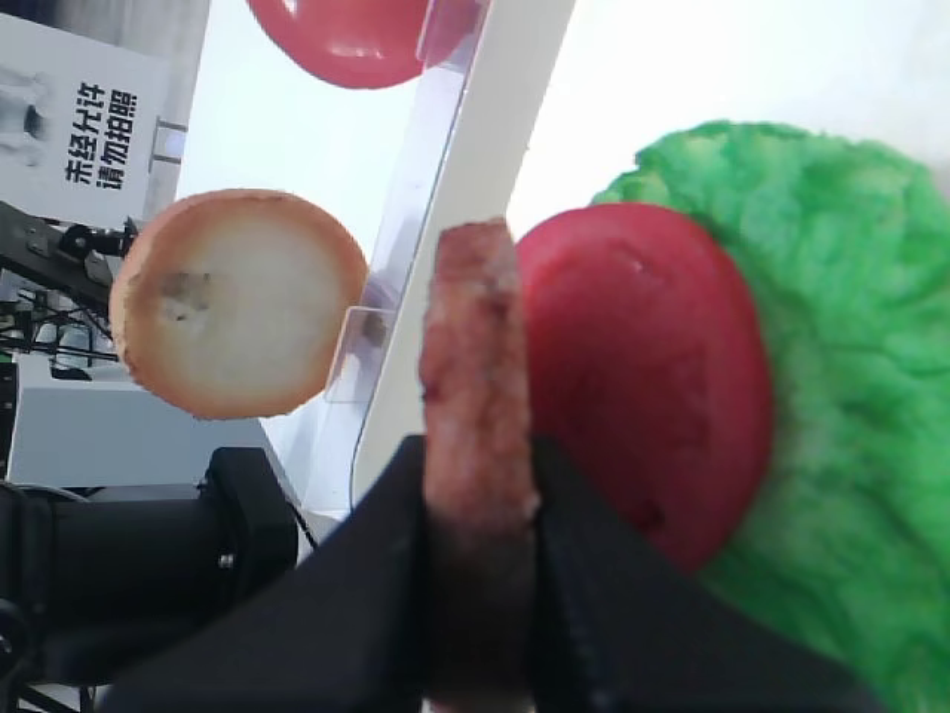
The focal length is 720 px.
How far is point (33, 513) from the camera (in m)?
0.39
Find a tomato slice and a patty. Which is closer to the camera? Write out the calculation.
Tomato slice: at (653, 386), depth ~ 14.2 cm
Patty: at (471, 340), depth ~ 9.3 cm
Comparison: 9.3 < 14.2
Closer to the camera: patty
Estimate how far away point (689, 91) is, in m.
0.18
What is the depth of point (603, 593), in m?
0.07
